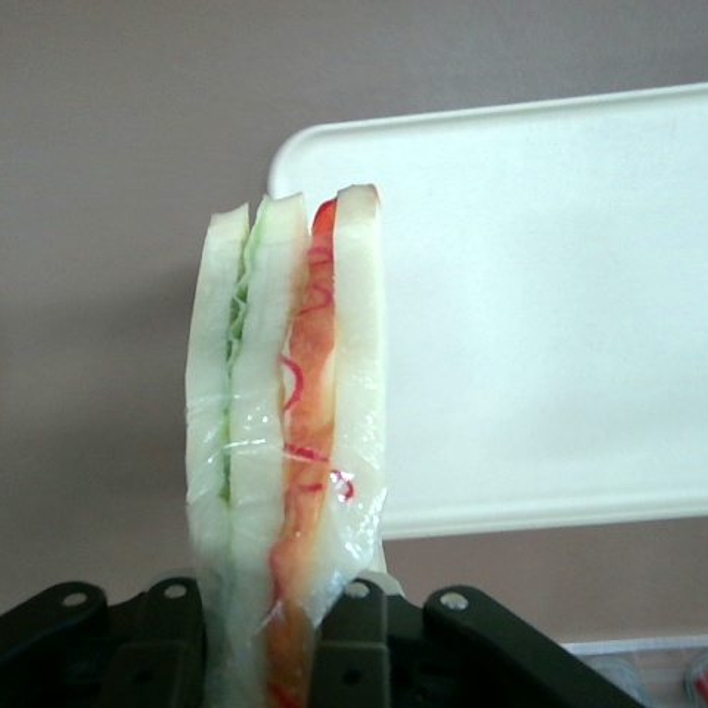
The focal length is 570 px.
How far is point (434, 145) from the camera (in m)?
0.327
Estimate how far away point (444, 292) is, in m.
0.349
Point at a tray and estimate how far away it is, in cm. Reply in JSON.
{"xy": [592, 295], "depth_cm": 34.7}
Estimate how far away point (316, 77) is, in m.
0.321
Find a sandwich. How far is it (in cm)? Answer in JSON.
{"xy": [282, 427], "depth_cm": 13.1}
